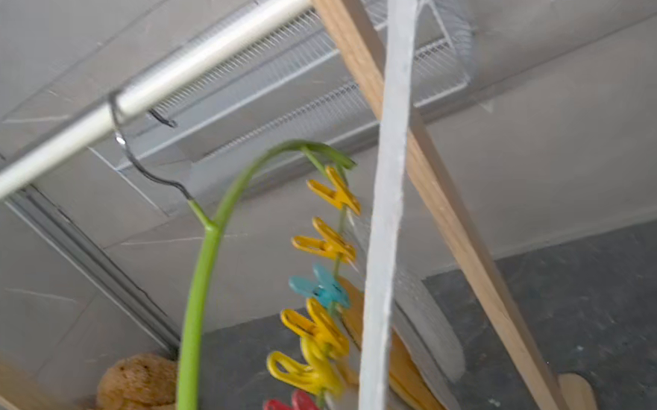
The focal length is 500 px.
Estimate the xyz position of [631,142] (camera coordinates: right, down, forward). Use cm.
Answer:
(35.4, -6.8, 55.2)

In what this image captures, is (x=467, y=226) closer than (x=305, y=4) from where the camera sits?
No

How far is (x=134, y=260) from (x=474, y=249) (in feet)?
2.665

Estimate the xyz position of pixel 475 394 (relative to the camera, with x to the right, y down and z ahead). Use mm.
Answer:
(172, 207, 560)

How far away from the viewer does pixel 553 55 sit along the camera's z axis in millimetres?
525

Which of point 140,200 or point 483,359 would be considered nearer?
point 483,359

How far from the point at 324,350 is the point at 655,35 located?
44.6 centimetres

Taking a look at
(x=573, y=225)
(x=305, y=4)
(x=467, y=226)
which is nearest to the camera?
(x=305, y=4)

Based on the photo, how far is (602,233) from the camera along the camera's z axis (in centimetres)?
62.0

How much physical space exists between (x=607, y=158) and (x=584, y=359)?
225 millimetres

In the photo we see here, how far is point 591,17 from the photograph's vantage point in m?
0.493

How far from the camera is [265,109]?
0.661m

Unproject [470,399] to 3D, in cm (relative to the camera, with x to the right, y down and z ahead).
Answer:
(16.6, 21.2, 56.0)

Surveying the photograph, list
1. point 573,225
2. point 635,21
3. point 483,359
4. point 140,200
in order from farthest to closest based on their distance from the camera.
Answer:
point 140,200
point 573,225
point 483,359
point 635,21

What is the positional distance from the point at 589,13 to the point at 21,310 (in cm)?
90.3

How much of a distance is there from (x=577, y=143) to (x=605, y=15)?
14.1 centimetres

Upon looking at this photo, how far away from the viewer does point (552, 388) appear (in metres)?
0.327

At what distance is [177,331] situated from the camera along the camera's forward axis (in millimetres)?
1033

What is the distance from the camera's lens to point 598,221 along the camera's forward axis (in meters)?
0.623

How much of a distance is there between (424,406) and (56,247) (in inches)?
29.54

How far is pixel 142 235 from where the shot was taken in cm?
90.2

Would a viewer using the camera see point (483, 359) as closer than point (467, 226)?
No

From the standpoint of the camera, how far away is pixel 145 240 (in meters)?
0.907
